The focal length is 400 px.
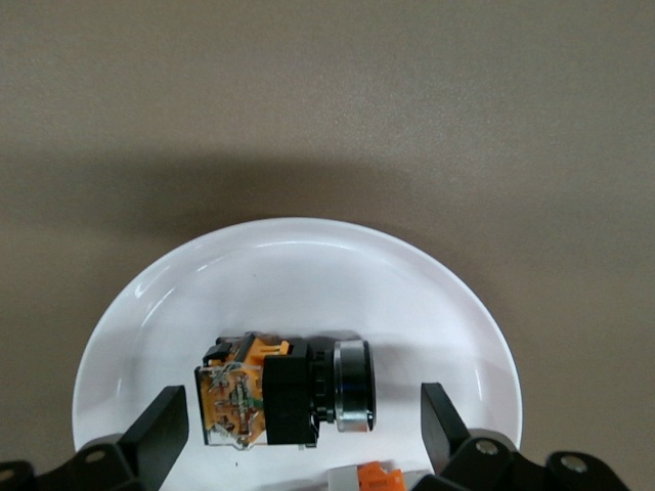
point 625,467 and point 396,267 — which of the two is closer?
point 396,267

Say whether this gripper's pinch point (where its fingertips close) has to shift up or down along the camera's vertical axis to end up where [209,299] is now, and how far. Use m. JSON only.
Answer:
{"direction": "up", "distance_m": 0.038}

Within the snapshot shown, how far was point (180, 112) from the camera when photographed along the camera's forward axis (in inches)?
6.04

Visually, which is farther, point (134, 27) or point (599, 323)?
point (599, 323)

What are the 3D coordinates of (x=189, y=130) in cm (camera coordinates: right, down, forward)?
(-5.5, -4.6, 15.5)

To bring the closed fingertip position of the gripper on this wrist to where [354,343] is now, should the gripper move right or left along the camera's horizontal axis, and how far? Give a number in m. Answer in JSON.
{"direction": "right", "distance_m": 0.021}

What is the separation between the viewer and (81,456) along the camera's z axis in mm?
102

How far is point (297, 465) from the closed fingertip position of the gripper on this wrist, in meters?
0.048

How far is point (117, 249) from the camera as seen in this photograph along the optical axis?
164 mm

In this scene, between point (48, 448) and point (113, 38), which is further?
point (48, 448)

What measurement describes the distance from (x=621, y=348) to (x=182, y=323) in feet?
0.648

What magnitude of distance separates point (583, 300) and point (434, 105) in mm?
109

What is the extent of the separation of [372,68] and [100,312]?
5.98 inches

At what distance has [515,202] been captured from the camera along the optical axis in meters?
0.165

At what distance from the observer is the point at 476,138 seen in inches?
6.26

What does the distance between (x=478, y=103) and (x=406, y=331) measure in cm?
9.8

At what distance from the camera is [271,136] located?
0.157 meters

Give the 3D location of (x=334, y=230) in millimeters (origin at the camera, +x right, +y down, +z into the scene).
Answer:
(2, -6, 152)

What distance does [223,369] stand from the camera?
0.485 ft

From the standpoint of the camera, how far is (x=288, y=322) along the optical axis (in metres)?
0.170

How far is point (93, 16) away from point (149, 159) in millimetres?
54

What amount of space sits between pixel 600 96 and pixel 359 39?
0.099 metres

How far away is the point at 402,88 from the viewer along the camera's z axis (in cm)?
15.4

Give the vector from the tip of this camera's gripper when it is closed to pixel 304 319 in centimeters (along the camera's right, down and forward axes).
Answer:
(0.0, -2.9, 0.5)

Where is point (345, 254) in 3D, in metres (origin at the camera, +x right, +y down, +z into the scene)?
(0.006, 0.003, 0.160)
